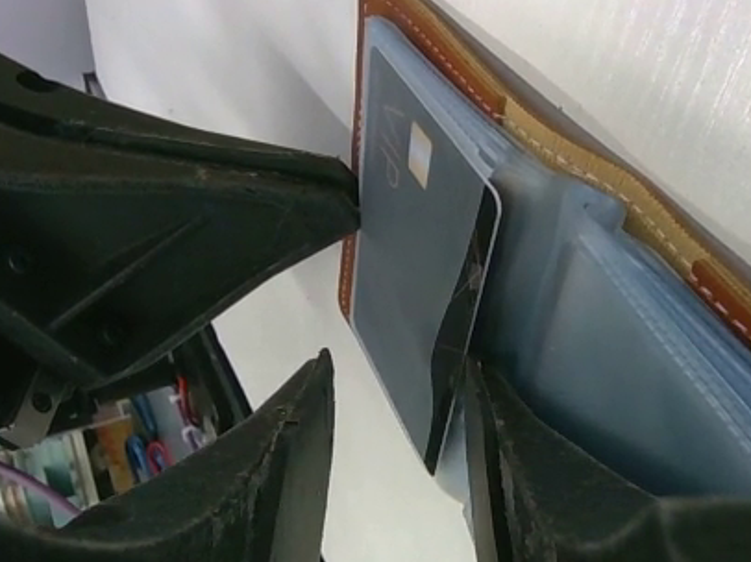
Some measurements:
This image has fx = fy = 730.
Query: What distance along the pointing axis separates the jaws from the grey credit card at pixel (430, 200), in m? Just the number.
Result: 0.02
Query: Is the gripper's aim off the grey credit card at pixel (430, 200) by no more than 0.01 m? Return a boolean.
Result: False
